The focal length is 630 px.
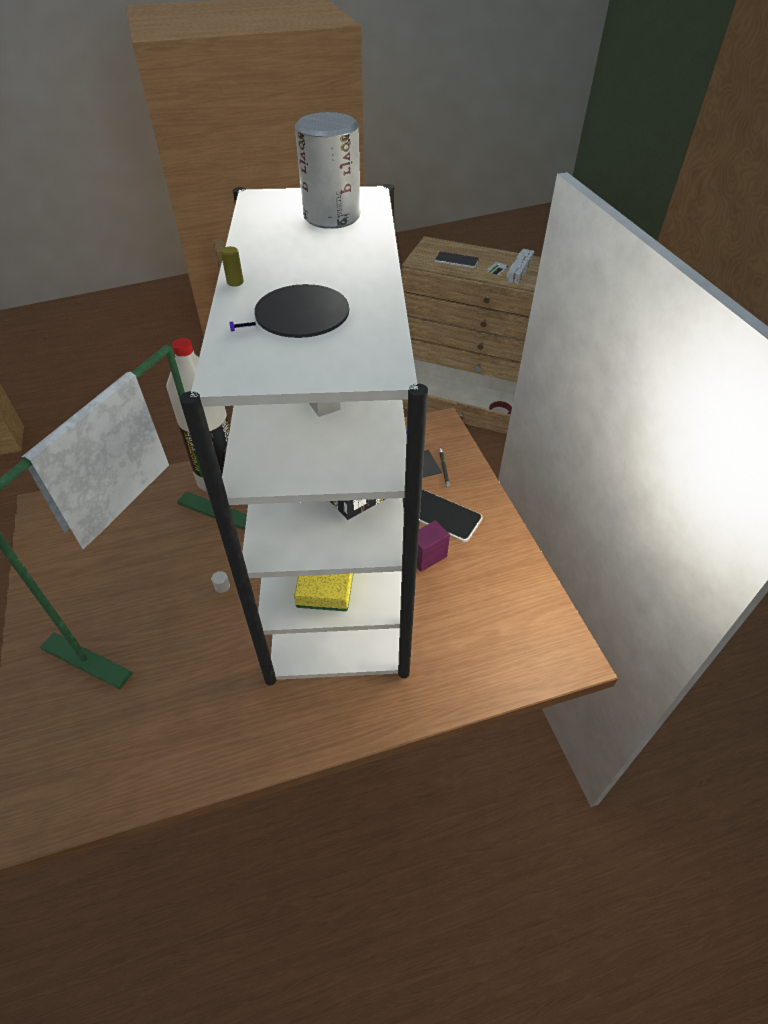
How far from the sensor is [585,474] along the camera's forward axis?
4.049 feet

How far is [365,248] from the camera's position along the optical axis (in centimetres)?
75.8

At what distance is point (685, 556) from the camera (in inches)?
39.25

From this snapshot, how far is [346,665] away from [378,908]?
2.585 ft

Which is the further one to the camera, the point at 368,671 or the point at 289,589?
the point at 368,671

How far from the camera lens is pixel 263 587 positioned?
91.3cm

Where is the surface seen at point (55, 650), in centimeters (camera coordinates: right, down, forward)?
(-51.8, 21.8, 99.3)

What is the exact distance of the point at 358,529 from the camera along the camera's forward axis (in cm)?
81.2

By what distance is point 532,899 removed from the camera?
4.686 feet

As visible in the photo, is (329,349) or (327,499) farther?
(327,499)

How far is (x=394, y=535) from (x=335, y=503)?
91 millimetres

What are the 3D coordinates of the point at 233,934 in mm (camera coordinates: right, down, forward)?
(-330, 927, 1383)

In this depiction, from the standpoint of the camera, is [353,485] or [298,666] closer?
[353,485]

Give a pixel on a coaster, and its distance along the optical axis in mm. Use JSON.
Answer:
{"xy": [301, 310], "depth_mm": 657}

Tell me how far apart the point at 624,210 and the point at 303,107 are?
2.110 m

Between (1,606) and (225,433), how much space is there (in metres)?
1.269

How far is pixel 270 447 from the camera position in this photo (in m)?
0.719

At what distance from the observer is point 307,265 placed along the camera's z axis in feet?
2.394
